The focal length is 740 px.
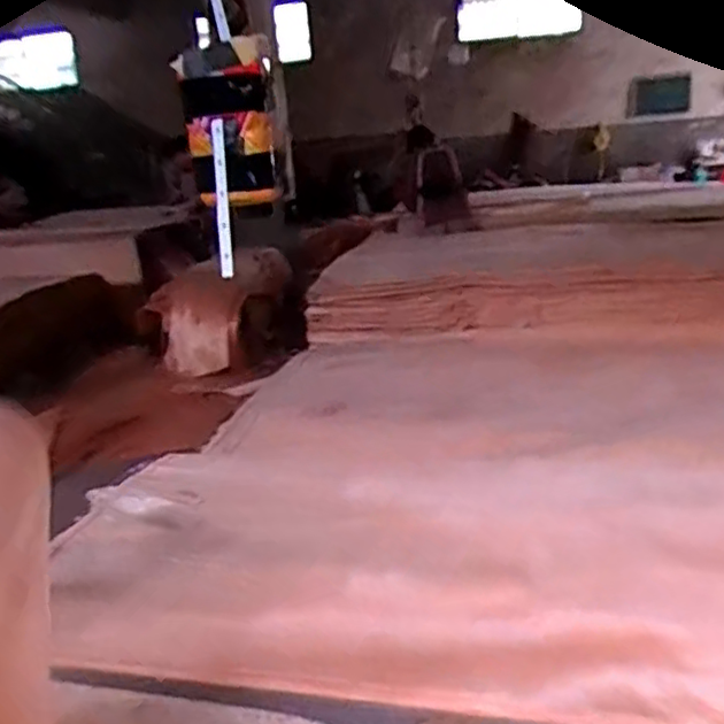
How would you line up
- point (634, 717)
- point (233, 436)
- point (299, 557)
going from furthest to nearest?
point (233, 436)
point (299, 557)
point (634, 717)

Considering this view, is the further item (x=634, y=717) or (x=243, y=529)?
(x=243, y=529)

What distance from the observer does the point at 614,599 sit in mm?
1024

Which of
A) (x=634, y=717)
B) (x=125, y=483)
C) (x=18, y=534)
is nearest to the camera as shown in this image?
(x=18, y=534)

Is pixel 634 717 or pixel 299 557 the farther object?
pixel 299 557

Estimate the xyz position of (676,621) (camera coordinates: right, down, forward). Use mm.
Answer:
(411, 339, 969)

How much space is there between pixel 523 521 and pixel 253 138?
2.568 ft

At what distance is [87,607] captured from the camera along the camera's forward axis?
3.889ft

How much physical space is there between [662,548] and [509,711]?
448mm

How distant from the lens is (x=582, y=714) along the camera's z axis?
0.839m

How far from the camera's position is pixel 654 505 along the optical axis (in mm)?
1297

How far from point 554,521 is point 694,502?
0.872ft

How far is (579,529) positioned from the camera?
1.217 metres

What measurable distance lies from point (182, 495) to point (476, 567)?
24.14 inches

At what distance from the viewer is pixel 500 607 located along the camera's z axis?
39.75 inches

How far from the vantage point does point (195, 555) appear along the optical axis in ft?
4.055

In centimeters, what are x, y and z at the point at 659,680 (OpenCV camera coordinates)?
(34.9, 37.4, 87.0)

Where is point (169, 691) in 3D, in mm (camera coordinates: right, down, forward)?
(-239, 409, 920)

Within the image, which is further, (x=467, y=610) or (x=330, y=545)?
(x=330, y=545)

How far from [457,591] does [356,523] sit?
0.261m

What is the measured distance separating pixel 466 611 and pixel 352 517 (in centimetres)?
32.1

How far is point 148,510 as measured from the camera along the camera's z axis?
4.351 ft

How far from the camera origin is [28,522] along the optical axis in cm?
61.9
